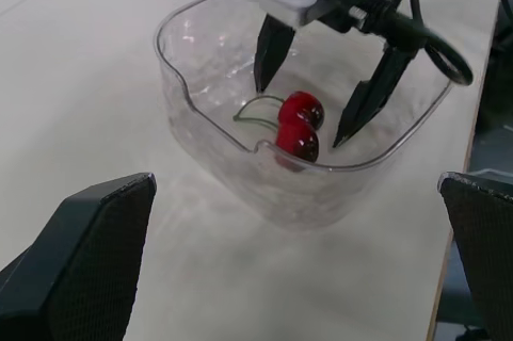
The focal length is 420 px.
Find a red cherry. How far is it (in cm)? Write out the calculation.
Pixel: (303, 107)
Edge pixels: (282, 105), (323, 113)
Span in pixels = √((323 − 282)² + (113 − 105)²) = 42 px
Actual span ≈ 2.9 cm
Depth = focal length × actual span / span in pixels = 420 × 2.9 / 42 = 29.0 cm
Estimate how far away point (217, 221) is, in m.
0.251
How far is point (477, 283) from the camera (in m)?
0.086
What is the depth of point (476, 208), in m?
0.087
